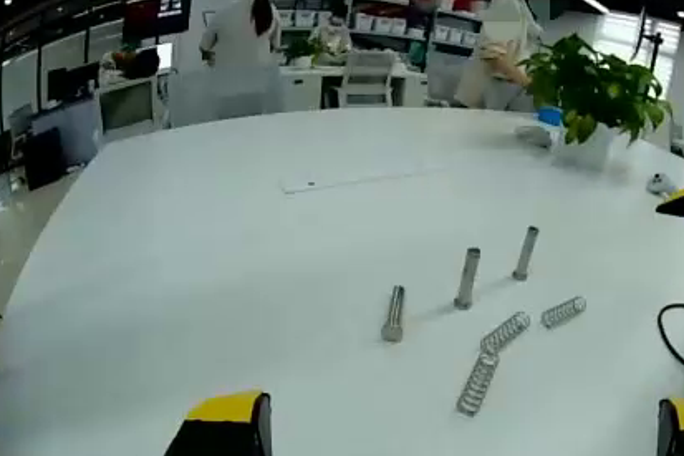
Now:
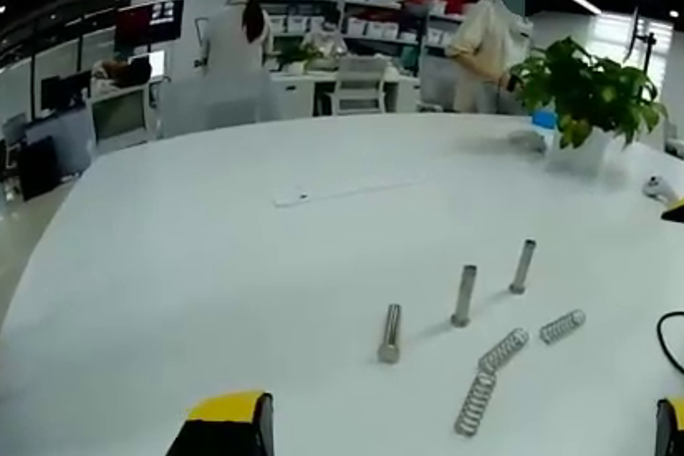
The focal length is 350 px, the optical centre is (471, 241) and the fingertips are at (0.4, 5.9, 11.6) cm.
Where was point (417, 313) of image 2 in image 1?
[420, 296]
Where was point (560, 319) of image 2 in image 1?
[561, 305]
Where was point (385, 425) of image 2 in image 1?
[386, 404]
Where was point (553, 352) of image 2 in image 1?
[554, 336]
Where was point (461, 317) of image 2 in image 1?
[464, 300]
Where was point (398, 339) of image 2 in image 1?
[401, 319]
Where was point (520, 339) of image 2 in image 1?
[522, 322]
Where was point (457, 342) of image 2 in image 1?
[460, 323]
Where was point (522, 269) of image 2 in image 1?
[525, 256]
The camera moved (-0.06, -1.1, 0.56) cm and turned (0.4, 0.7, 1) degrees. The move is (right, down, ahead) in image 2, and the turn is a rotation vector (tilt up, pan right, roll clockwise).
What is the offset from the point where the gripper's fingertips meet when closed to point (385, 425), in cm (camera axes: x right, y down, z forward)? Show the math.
Same point in image 1: (386, 404)
Lens distortion: too large to triangulate
Estimated depth ≈ 20.2 cm
Right of the camera ≈ -5.6 cm
Down from the camera ≈ 12.0 cm
From the fingertips = (right, down, depth) - fingertips = (-5.6, 12.0, 20.2) - (0.4, 5.9, 11.6) = (-6.0, 6.1, 8.6) cm
Between the fingers? no
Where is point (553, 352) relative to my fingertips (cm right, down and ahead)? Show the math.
Same point in image 1: (554, 336)
Lens distortion: too large to triangulate
Estimated depth ≈ 28.8 cm
Right of the camera ≈ 7.2 cm
Down from the camera ≈ 9.6 cm
From the fingertips = (right, down, depth) - fingertips = (7.2, 9.6, 28.8) - (0.4, 5.9, 11.6) = (6.8, 3.7, 17.2) cm
Between the fingers? no
